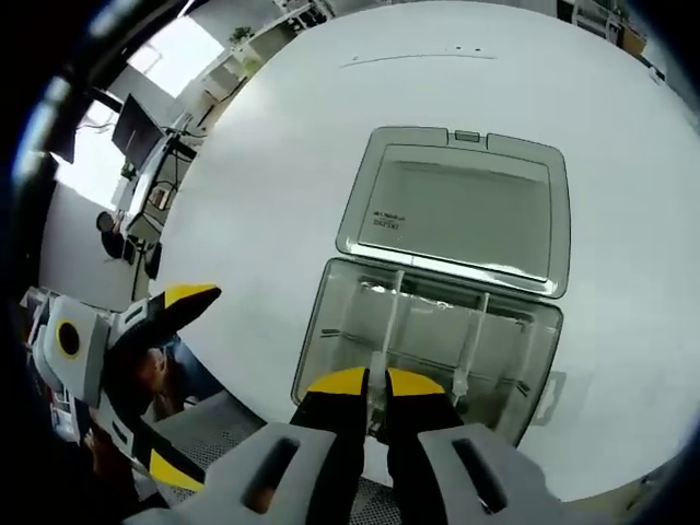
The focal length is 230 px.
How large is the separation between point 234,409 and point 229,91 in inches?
189.56

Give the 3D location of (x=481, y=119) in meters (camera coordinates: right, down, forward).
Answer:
(0.127, -0.165, 0.197)

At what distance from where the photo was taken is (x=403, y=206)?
0.554 ft

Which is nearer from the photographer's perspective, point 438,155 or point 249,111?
point 438,155

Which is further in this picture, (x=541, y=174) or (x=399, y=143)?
(x=399, y=143)

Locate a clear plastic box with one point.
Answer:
(329,318)

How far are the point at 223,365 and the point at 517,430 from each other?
0.324m

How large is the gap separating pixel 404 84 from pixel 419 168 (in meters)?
0.198

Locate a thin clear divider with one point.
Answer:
(385, 323)

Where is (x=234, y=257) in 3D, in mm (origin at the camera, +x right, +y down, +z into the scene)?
(-181, -13, 277)

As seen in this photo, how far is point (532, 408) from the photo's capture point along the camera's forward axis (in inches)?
3.66

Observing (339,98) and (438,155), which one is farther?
(339,98)

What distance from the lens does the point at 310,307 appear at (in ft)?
0.706

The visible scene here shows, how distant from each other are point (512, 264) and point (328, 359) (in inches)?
6.36

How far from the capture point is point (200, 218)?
0.354 metres

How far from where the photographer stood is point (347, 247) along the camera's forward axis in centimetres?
16.8

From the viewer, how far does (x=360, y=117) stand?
0.849 ft

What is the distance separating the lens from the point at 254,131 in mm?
361

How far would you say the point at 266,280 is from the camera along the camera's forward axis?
244mm
